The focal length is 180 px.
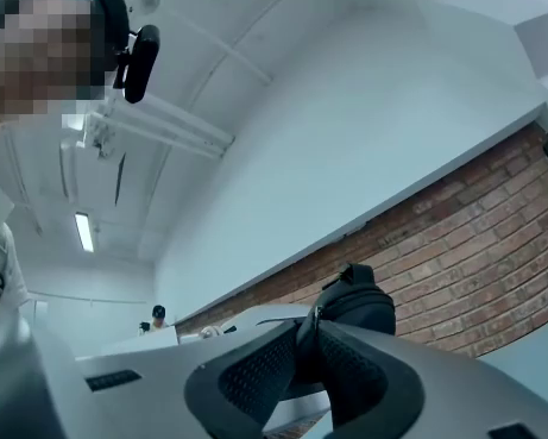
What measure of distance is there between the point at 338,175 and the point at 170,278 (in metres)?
2.44

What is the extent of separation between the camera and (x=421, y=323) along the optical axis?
0.43 meters

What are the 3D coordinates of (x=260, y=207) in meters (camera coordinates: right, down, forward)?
(-0.079, -0.071, 1.088)

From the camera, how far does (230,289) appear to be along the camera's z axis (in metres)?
1.18

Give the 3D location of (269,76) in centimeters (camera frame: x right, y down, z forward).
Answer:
(-9.0, -129.8, 144.7)

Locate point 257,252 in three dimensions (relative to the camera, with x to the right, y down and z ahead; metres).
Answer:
(-0.098, 0.190, 1.030)

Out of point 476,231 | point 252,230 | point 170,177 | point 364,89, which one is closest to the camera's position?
point 476,231

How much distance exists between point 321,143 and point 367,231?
487 mm

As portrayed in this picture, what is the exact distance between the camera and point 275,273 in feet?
3.15

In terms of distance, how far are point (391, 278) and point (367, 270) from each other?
2.023ft

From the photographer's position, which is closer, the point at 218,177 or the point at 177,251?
the point at 218,177

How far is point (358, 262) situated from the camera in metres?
0.68

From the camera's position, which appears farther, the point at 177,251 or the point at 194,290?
the point at 177,251

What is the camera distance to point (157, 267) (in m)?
2.89

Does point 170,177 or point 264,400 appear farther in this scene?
point 170,177

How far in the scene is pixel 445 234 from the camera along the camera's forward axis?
17.75 inches

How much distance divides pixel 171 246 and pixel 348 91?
257.5cm

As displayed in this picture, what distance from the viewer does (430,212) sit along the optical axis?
1.653 ft

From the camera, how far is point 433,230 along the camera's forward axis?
0.49 metres

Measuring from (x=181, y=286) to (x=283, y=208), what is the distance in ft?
5.41

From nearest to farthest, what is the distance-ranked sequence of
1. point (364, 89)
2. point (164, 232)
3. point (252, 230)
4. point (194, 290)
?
point (364, 89), point (252, 230), point (194, 290), point (164, 232)

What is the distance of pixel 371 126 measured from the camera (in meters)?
0.66

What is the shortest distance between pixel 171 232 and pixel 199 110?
5.394 feet
